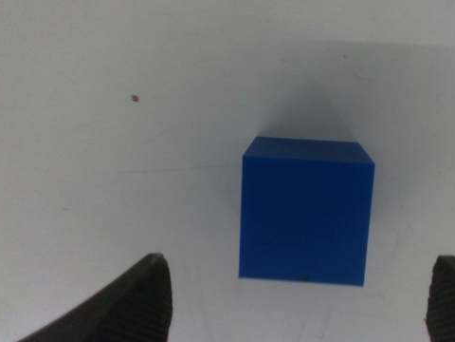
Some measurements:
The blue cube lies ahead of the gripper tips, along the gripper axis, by 5 cm.
